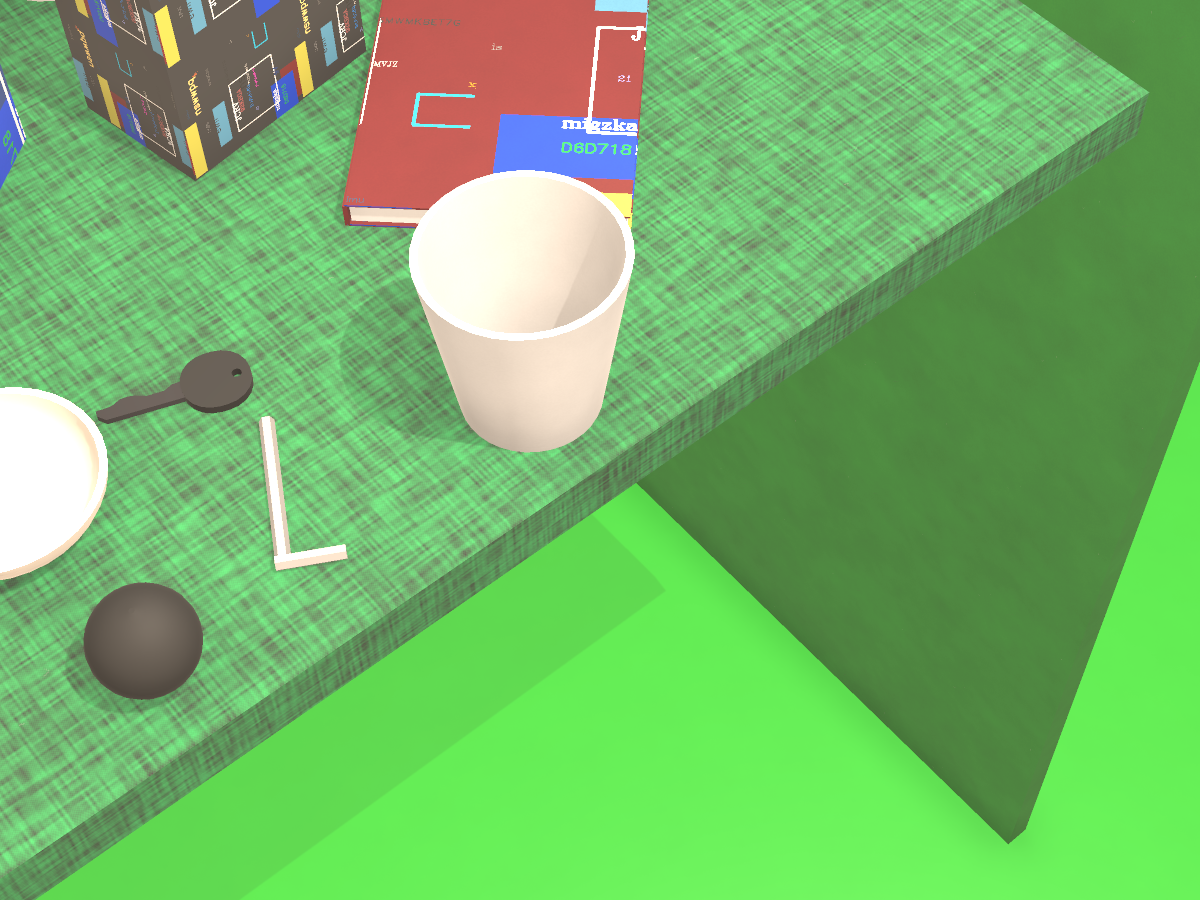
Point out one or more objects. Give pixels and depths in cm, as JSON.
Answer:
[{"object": "hex key", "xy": [279, 509], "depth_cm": 72.6}, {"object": "ball", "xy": [143, 641], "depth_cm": 65.8}]

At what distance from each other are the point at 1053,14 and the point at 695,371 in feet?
1.240

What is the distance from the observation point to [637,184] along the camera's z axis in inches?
32.51

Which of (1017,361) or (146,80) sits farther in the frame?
(1017,361)

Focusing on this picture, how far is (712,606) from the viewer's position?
1739 millimetres

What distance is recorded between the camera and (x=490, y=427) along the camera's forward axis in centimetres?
73.6

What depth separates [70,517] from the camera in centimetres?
72.6

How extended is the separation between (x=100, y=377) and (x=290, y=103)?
0.157m

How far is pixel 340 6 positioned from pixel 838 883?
3.162ft

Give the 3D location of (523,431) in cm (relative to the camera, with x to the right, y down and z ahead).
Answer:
(-2.8, -0.7, 73.2)

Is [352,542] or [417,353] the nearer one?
[352,542]

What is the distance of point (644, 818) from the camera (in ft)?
5.321

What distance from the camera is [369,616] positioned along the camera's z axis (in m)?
0.705

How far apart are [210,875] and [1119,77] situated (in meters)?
1.043

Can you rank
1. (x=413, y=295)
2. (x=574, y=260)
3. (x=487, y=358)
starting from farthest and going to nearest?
(x=413, y=295)
(x=574, y=260)
(x=487, y=358)

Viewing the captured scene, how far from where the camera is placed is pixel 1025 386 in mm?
1230

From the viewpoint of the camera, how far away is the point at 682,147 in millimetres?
838

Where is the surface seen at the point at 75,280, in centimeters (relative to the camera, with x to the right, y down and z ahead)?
(-21.1, -6.8, 79.9)
